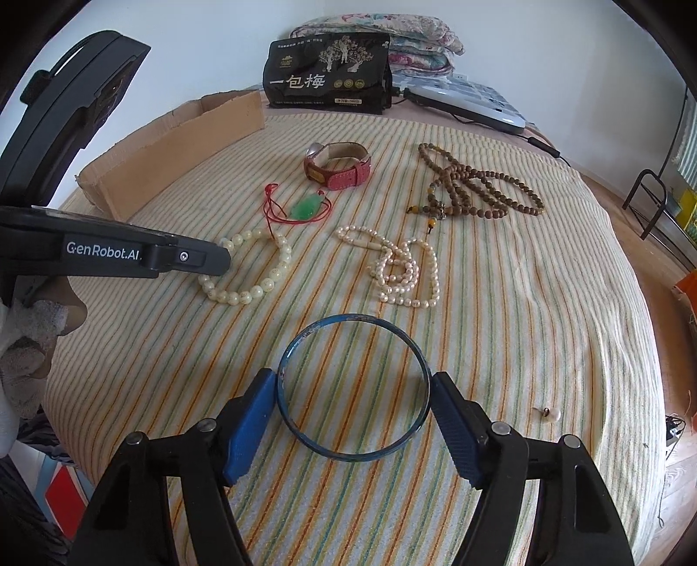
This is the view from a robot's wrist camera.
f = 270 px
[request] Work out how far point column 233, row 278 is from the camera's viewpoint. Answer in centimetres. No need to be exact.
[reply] 16 centimetres
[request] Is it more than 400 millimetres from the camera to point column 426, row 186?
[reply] no
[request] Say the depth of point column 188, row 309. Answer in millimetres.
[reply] 145 millimetres
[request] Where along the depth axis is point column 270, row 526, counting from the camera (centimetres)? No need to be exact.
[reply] 8 centimetres
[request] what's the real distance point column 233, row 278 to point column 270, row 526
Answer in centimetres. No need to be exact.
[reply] 14 centimetres
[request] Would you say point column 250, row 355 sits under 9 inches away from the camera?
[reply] yes
